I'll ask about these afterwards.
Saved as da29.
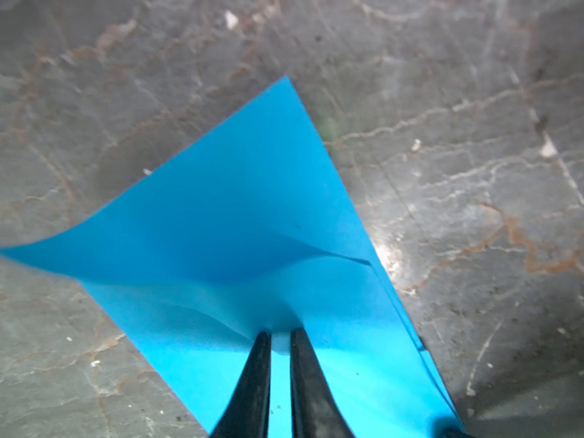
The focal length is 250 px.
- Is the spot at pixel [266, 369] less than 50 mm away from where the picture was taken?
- no
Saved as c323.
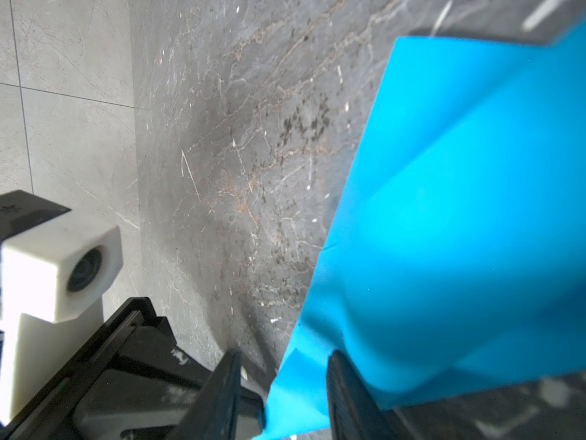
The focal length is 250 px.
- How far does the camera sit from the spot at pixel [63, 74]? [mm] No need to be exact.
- 477 mm
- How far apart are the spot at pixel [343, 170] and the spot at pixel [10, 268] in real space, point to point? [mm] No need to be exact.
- 116 mm
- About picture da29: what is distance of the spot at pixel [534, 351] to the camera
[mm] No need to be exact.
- 101 mm
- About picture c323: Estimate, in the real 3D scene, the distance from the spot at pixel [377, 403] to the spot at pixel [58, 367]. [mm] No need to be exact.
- 143 mm
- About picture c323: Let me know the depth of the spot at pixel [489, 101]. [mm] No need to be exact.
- 55 mm
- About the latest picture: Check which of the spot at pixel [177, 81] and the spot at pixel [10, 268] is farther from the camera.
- the spot at pixel [177, 81]
